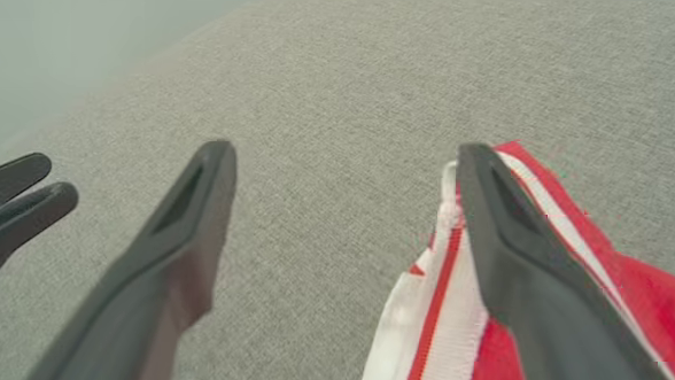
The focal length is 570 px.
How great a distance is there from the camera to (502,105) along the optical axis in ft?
0.95

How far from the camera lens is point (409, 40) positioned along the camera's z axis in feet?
1.21

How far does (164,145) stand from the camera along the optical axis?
360 mm

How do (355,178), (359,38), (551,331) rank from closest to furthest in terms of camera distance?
1. (551,331)
2. (355,178)
3. (359,38)

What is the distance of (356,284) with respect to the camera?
23.8cm

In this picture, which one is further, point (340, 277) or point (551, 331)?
point (340, 277)

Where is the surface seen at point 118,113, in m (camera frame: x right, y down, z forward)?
(-0.165, -0.058, 0.420)

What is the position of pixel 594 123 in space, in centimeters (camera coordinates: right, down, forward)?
(11.8, -3.1, 26.3)

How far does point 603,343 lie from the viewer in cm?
7.0

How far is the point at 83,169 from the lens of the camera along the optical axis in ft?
1.22

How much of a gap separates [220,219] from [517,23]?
1.011ft

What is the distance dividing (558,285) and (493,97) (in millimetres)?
234

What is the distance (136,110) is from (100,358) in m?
0.38

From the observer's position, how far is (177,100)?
1.323 ft

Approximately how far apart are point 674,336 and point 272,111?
0.24 meters

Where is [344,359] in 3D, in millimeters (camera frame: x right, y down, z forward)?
(2, 61, 217)

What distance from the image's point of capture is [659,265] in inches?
8.03

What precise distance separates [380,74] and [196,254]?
278mm

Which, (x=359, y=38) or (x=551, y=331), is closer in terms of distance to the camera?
(x=551, y=331)

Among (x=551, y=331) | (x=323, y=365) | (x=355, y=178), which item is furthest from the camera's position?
(x=355, y=178)

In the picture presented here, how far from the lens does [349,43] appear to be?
0.39m
